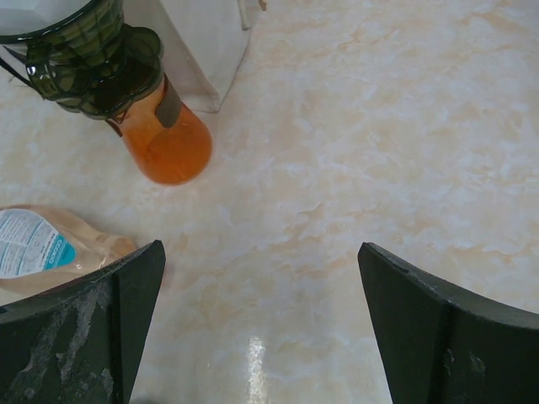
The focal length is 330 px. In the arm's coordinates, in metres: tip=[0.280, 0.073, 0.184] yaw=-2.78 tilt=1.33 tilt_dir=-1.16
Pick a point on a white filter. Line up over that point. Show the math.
White filter: at (21, 16)
Where the gripper would land: (295, 308)
Offset right in the picture ≈ -0.121 m
Offset up in the picture ≈ 0.116 m
Picture right, in the arm's axes = (cos(yaw), sin(yaw)) = (cos(-2.78), sin(-2.78)) = (-0.935, -0.354)
Picture up, in the arm's axes = (-sin(yaw), cos(yaw)) = (0.354, -0.935)
Move = offset right × picture right + offset up × picture up = -0.121 × (-0.935, -0.354) + 0.116 × (0.354, -0.935) = (0.154, -0.066) m
Target = tip + move = (0.280, 0.073) + (0.154, -0.066) = (0.434, 0.007) m
Length of the move = √(0.154² + (-0.066)²) = 0.168 m
Lined up before the move (within 0.02 m)? 0.168 ≥ 0.02, so no
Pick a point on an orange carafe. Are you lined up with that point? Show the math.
Orange carafe: at (167, 140)
Where the gripper would land: (295, 308)
Offset right in the picture ≈ -0.114 m
Offset up in the picture ≈ 0.148 m
Picture right, in the arm's axes = (cos(yaw), sin(yaw)) = (cos(-2.78), sin(-2.78)) = (-0.935, -0.354)
Picture up, in the arm's axes = (-sin(yaw), cos(yaw)) = (0.354, -0.935)
Move = offset right × picture right + offset up × picture up = -0.114 × (-0.935, -0.354) + 0.148 × (0.354, -0.935) = (0.159, -0.098) m
Target = tip + move = (0.280, 0.073) + (0.159, -0.098) = (0.439, -0.025) m
Length of the move = √(0.159² + (-0.098)²) = 0.187 m
Lined up (within 0.02 m)? 0.187 ≥ 0.02, so no
